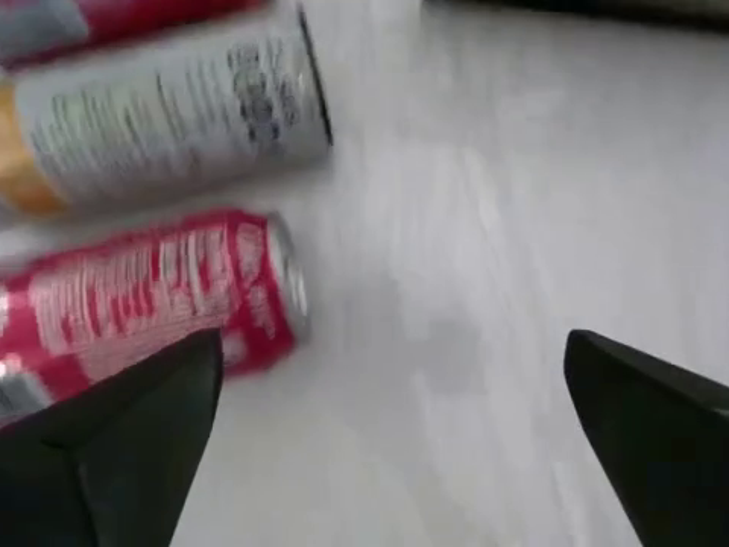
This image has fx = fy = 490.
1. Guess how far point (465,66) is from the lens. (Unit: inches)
approximately 9.3 inches
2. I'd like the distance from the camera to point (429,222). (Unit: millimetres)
approximately 230 millimetres
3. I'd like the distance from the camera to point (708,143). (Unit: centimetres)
approximately 23.2 centimetres
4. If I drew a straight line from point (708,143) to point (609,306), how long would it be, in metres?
approximately 0.089 metres
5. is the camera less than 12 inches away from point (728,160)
yes
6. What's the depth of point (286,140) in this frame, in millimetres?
approximately 196 millimetres
